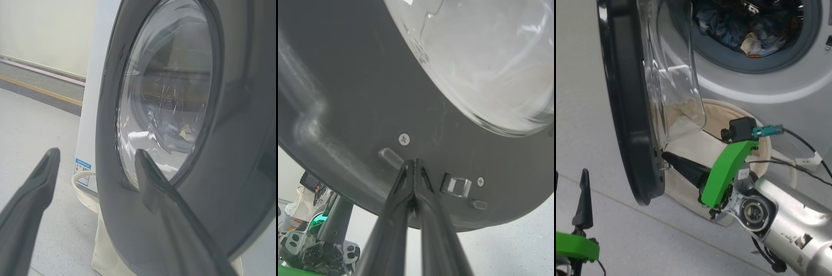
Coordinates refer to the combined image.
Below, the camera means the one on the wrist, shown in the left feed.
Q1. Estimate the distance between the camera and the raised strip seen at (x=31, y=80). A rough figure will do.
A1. 139 cm

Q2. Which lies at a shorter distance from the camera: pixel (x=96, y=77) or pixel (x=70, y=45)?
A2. pixel (x=96, y=77)

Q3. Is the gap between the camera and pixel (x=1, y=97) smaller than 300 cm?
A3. yes

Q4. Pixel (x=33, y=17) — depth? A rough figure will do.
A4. 135 cm

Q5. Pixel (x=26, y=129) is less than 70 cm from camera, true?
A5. no

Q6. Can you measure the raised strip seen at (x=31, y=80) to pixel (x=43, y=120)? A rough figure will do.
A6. 49 cm

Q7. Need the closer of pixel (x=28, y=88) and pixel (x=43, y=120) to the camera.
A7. pixel (x=43, y=120)

